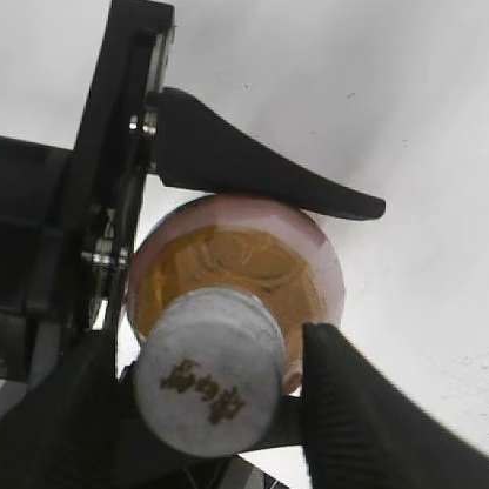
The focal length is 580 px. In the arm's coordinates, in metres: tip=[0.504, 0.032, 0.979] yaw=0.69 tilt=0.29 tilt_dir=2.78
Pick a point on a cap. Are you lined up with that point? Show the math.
Cap: at (208, 390)
Spot straight below the gripper: (211, 370)
Gap right in the picture ~ 0.001 m
Gap up in the picture ~ 0.003 m
Picture right, in the arm's axes = (cos(yaw), sin(yaw)) = (cos(0.69), sin(0.69)) = (0.771, 0.637)
Picture up, in the arm's axes = (-sin(yaw), cos(yaw)) = (-0.637, 0.771)
Move = gap right * picture right + gap up * picture up = 0.001 * (0.771, 0.637) + 0.003 * (-0.637, 0.771) = (-0.001, 0.003) m
Goal = tip + move = (0.504, 0.032) + (-0.001, 0.003) = (0.503, 0.035) m
Distance to move = sqrt((-0.001)**2 + 0.003**2) = 0.003 m
Lined up (within 0.02 m)? 0.003 < 0.02, so yes
